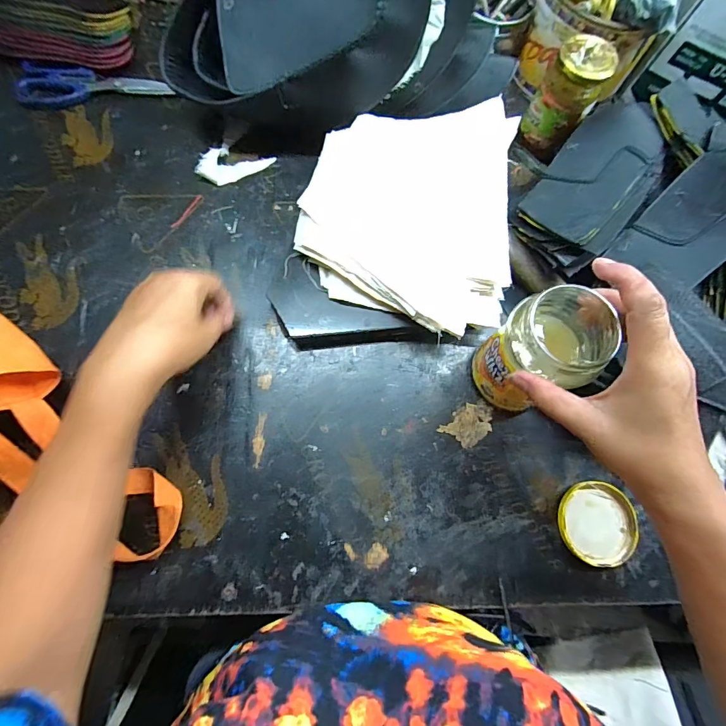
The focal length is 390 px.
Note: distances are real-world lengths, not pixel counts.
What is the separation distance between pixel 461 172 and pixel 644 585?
43.3 centimetres

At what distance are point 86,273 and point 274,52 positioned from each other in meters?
0.291

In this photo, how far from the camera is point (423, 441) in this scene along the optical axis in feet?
1.260

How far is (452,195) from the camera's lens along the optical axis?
40.9 cm

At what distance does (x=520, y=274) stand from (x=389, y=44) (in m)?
0.250

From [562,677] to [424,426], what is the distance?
435 mm

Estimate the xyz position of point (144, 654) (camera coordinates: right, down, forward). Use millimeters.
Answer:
(-281, 376, 507)

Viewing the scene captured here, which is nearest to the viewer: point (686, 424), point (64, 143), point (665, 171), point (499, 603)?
point (686, 424)

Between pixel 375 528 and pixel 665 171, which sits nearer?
pixel 375 528

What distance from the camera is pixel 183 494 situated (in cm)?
35.3

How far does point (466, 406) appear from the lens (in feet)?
1.300

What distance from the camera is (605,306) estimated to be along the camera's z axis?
29.1cm

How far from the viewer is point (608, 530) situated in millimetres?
367

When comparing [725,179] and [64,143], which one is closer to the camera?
[725,179]

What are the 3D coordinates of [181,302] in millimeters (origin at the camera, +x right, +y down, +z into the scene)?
(-142, -47, 308)

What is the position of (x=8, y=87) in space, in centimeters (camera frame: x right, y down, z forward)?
(-41.9, -32.6, 46.6)

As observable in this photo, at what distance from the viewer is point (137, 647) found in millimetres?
509

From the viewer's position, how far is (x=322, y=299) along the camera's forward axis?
39.5 cm

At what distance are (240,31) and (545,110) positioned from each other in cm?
32.7

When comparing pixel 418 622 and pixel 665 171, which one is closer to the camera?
pixel 418 622

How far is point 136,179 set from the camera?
445 mm

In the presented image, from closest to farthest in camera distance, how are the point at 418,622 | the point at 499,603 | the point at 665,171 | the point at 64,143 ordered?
the point at 418,622 < the point at 499,603 < the point at 665,171 < the point at 64,143

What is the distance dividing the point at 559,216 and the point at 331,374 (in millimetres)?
273
